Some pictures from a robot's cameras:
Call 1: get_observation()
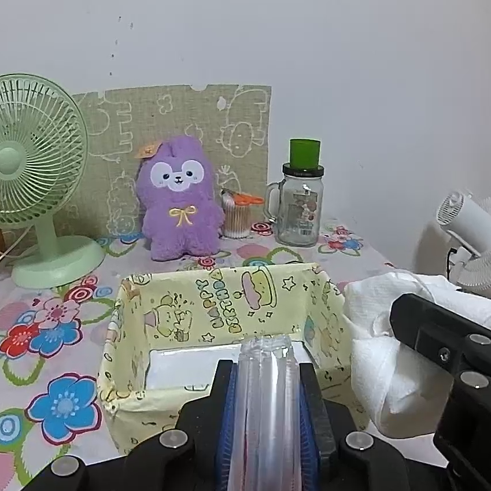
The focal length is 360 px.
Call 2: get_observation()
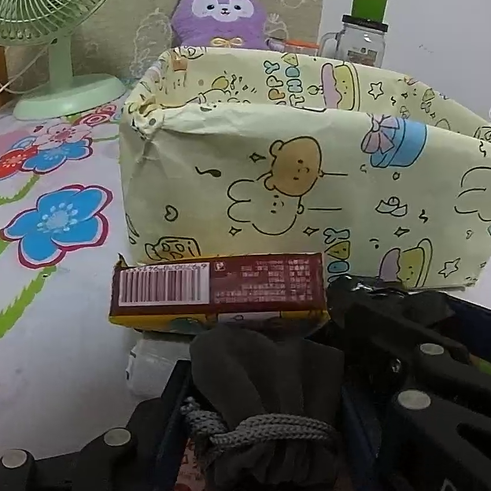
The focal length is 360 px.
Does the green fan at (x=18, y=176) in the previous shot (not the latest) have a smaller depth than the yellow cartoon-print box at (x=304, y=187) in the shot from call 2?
Nope.
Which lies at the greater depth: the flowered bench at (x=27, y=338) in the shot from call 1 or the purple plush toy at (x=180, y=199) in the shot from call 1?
The purple plush toy.
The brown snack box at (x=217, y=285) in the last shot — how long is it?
About 3 inches.
